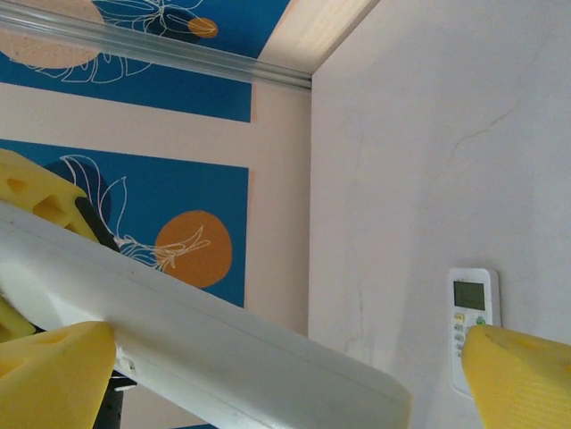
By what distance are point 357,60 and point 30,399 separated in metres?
0.677

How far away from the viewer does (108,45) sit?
0.708m

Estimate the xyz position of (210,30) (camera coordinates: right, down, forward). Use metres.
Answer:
(-0.149, -0.372, 0.707)

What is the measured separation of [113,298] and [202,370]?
0.030 meters

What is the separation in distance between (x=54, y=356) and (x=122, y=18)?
775 mm

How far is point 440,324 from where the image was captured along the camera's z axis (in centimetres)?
41.2

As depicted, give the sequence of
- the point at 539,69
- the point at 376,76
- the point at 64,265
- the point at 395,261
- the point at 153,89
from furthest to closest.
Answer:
the point at 153,89 > the point at 376,76 > the point at 395,261 > the point at 539,69 > the point at 64,265

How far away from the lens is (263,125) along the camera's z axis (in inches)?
32.51

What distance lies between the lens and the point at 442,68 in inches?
17.34

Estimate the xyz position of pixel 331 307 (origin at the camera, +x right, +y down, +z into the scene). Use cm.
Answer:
(8.9, 17.4, 65.6)

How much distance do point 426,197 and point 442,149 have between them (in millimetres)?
62

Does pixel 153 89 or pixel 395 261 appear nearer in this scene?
pixel 395 261

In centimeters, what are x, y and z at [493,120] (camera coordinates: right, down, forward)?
(22.2, -9.9, 36.7)

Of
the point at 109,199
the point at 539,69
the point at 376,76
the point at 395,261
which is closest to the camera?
the point at 539,69

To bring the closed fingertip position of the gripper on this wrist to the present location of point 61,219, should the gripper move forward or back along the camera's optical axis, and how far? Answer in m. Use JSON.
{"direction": "forward", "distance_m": 0.031}

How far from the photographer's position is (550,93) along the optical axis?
316 mm

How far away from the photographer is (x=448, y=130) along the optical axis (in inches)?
16.73

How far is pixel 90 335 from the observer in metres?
0.084

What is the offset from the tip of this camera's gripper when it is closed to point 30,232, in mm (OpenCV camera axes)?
(-72, -29, 3)

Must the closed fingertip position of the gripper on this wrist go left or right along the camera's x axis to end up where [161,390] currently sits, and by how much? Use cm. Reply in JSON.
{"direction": "left", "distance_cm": 3.7}

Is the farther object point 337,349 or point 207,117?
point 207,117

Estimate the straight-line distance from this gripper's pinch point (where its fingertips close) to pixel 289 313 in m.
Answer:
0.718

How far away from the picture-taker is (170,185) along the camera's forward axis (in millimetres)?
729

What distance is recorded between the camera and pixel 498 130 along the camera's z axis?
36.1 cm

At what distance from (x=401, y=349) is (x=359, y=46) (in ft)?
1.676

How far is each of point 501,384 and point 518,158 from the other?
12.95 inches
